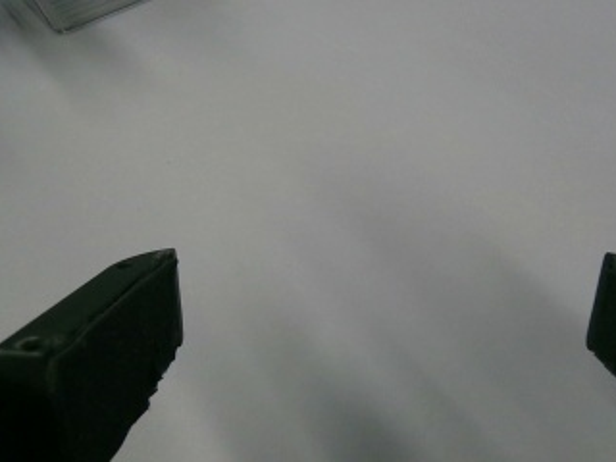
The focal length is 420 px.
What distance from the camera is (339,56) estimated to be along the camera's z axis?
25.1 centimetres

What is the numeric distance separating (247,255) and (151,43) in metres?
0.188

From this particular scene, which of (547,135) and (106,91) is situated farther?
(106,91)

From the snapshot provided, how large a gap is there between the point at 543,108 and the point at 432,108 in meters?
0.057

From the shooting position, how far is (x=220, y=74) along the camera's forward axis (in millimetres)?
254

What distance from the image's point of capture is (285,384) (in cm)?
14.5

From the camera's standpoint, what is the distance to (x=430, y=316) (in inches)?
5.95

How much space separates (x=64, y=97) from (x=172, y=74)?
0.212ft

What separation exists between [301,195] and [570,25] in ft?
0.666

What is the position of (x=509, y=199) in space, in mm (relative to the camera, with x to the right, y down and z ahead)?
(88, -14, 176)

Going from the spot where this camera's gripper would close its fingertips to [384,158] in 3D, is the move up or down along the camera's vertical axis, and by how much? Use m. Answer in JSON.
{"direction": "up", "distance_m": 0.041}

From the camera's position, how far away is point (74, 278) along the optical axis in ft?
0.602

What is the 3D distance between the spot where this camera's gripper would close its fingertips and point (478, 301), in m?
0.064

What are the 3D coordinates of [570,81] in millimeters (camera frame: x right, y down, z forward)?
(142, -81, 213)

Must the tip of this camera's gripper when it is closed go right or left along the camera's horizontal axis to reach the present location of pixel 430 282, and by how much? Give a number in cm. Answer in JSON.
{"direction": "right", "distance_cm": 2.9}

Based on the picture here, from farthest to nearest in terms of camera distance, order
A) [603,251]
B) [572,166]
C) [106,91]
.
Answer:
[106,91]
[572,166]
[603,251]

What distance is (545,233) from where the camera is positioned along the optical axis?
163 mm

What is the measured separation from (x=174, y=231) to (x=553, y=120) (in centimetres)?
19.0

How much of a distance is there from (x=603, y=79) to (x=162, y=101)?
0.244 metres

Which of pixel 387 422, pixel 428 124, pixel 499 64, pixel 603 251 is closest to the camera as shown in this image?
pixel 387 422

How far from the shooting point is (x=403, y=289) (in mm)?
159

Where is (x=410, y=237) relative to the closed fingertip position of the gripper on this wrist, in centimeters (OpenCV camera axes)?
(2.5, -0.4, 6.1)

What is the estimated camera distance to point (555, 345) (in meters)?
0.138

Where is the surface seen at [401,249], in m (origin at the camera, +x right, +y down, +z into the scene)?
(0.038, 0.008, 0.169)

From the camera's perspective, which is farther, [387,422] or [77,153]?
[77,153]

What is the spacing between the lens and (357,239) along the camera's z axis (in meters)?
0.175

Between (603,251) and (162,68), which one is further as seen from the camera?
(162,68)
